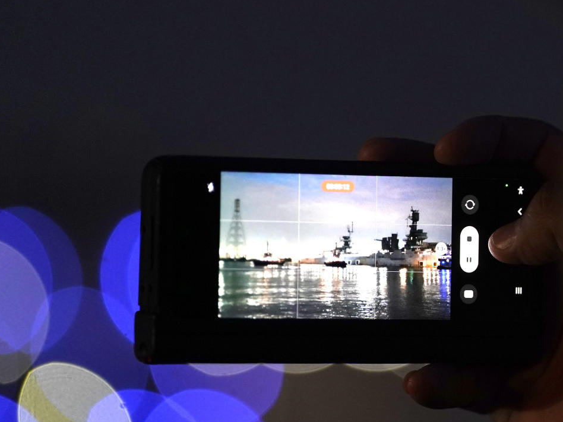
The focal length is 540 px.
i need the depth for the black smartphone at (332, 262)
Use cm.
approximately 22.3cm
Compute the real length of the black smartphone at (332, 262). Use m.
approximately 0.162m
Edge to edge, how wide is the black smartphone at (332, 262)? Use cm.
approximately 8.0cm
